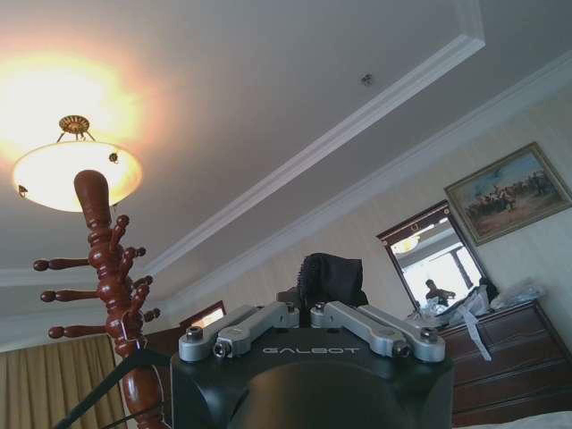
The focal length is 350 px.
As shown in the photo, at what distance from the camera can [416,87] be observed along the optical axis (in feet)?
8.41

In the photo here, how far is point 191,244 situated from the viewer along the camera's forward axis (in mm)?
3702

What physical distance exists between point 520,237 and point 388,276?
1.20m

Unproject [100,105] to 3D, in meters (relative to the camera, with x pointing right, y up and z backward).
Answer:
(-0.962, 0.595, -1.840)

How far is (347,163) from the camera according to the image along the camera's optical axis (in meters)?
3.26

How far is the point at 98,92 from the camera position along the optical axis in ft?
5.80

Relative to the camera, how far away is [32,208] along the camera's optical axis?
94.93 inches

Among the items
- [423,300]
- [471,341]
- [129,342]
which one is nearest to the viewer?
[129,342]

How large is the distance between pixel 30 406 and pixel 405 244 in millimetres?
4507

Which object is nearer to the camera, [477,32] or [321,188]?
[477,32]

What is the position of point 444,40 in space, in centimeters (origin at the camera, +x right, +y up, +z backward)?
(110.9, 120.6, -236.6)

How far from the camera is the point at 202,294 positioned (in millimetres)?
5027

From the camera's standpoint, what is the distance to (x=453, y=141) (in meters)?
3.32

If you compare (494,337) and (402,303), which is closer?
(494,337)

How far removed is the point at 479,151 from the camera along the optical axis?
3.19 metres

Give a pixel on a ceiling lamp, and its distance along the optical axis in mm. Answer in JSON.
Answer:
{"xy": [59, 170], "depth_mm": 1607}

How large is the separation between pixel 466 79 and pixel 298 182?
62.76 inches

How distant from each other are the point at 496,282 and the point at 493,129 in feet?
4.51

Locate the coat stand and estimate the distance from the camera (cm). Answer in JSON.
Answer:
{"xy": [112, 278], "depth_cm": 88.2}
